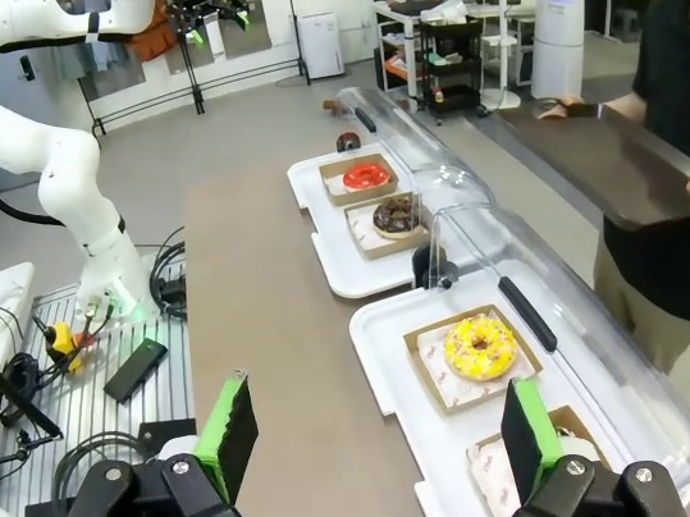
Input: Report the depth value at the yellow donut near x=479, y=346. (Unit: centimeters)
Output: 60.5 centimeters
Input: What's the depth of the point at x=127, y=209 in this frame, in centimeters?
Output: 270.9 centimeters
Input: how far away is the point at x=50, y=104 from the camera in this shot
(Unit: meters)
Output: 3.059 meters
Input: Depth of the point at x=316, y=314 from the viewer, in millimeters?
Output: 712 millimeters
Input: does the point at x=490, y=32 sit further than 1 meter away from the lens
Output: yes
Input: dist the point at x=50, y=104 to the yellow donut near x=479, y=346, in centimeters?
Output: 378.5 centimeters
